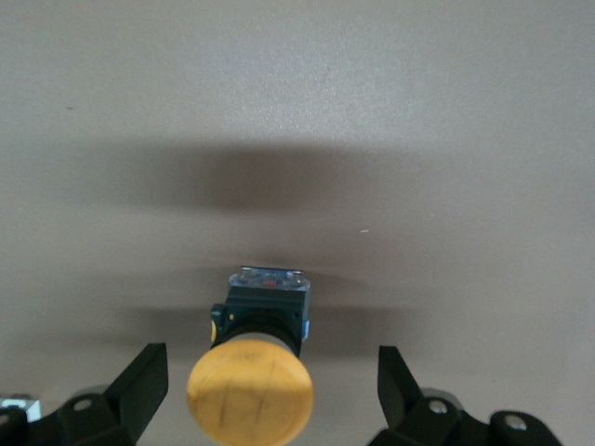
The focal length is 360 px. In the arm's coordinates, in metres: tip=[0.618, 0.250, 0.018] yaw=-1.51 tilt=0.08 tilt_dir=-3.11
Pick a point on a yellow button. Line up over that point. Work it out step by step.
Yellow button: pixel (249, 394)
Going straight down, the gripper lands at: (278, 332)
Offset right in the picture ≈ -0.004 m
Offset up in the picture ≈ 0.022 m (as if seen from straight overhead; perspective puts the point's pixel below the landing spot)
Picture right, in the arm's axes = (cos(yaw), sin(yaw)) = (cos(-1.51), sin(-1.51)) = (0.061, -0.998)
Picture up, in the arm's axes = (-sin(yaw), cos(yaw)) = (0.998, 0.061)
Move = offset right · picture right + offset up · picture up = -0.004 · (0.061, -0.998) + 0.022 · (0.998, 0.061) = (0.022, 0.005) m
Target = tip + move = (0.618, 0.250) + (0.022, 0.005) = (0.640, 0.255) m
Length of the move = √(0.022² + 0.005²) = 0.023 m
Already lined up (within 0.02 m)? 0.023 ≥ 0.02, so no
